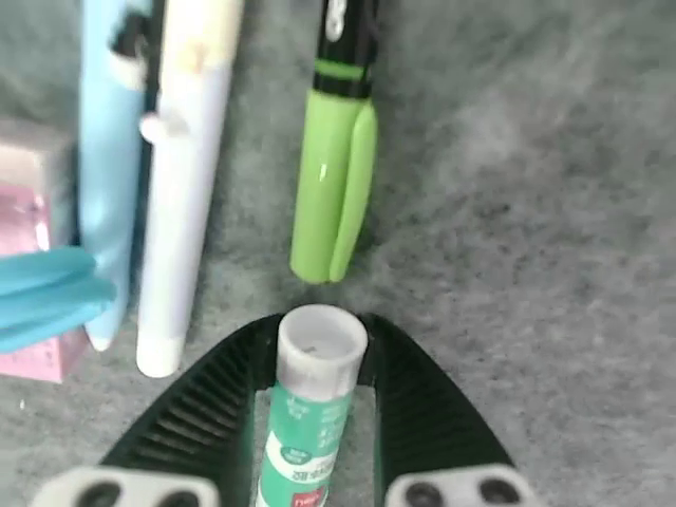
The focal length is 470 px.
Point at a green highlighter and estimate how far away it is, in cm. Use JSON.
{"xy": [336, 179], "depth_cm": 9.3}
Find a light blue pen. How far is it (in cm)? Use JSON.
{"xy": [107, 169], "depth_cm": 9.7}
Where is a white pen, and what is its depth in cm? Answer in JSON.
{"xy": [190, 158], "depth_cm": 9.4}
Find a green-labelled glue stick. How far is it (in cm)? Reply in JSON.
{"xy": [312, 412], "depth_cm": 11.1}
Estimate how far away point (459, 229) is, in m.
0.107
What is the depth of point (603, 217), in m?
0.105
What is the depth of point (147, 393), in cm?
13.8
